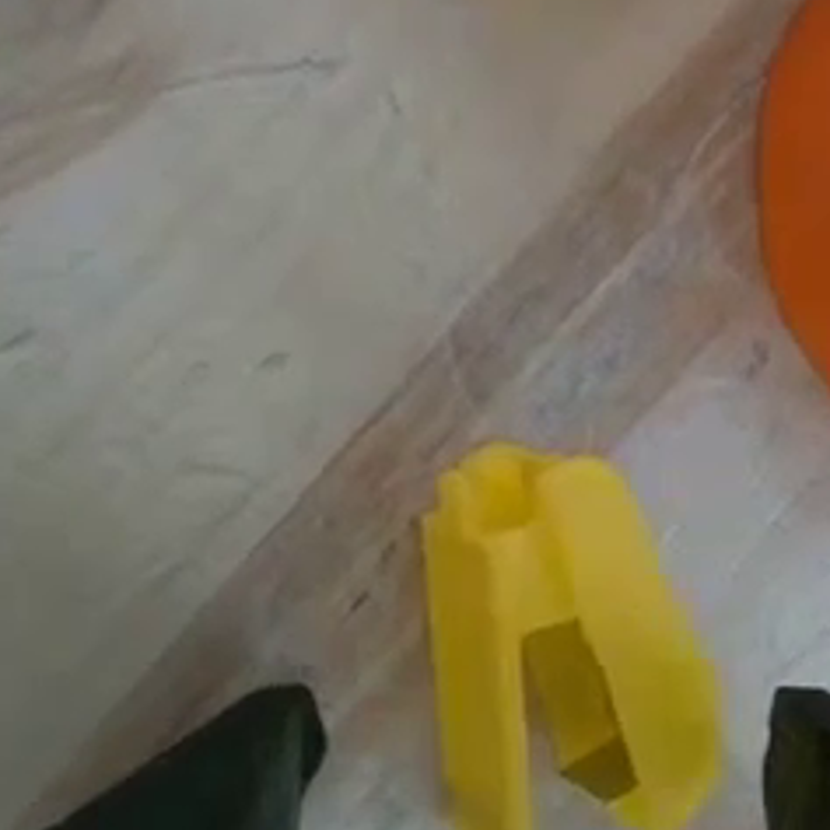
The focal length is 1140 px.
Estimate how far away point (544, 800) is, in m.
0.12
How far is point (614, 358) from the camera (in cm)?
11.8
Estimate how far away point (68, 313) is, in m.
0.10
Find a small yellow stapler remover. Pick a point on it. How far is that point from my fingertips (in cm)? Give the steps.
Where the fingertips would meet: pixel (520, 722), depth ≈ 11.0 cm
Small yellow stapler remover: pixel (551, 593), depth ≈ 10.1 cm
Forward = object depth - fingertip depth = 10.1 - 11.0 = -0.9 cm
Right of the fingertips ≈ 0.2 cm
Down from the fingertips ≈ -1.3 cm
Distance = sqrt(forward^2 + right^2 + down^2) = sqrt((-0.9)^2 + 0.2^2 + (-1.3)^2) = 1.6 cm
